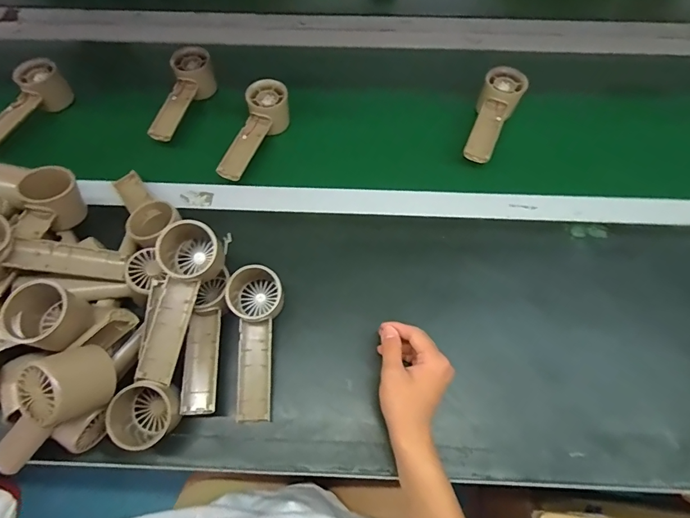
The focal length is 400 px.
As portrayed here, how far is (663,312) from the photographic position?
1.617 ft

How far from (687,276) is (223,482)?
647 millimetres

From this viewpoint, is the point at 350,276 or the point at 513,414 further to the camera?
the point at 350,276

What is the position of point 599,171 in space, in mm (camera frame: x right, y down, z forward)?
(562, -194, 912)

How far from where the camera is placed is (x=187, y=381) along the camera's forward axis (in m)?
0.411

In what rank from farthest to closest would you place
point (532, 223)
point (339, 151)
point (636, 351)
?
point (339, 151) → point (532, 223) → point (636, 351)

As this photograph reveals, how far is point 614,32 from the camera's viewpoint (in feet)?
2.363

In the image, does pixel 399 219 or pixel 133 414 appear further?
pixel 399 219

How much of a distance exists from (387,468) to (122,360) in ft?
0.958

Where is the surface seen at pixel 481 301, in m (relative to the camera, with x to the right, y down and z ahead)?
(0.163, 0.051, 0.490)

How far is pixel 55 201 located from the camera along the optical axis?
428 millimetres

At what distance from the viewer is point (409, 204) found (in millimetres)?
548

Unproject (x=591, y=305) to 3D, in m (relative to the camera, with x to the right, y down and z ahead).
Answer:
(0.288, 0.054, 0.485)

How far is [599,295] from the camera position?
494 millimetres

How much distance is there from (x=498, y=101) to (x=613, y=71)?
0.455 m

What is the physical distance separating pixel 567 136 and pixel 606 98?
9.9cm

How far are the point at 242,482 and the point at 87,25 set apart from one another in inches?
31.93

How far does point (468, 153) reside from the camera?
553 mm

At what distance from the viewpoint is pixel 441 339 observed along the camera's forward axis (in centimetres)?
48.6

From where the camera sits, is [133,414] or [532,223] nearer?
[133,414]

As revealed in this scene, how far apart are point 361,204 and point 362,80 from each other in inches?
10.26

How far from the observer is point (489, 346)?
472mm

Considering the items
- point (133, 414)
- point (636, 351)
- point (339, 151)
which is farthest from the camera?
point (339, 151)
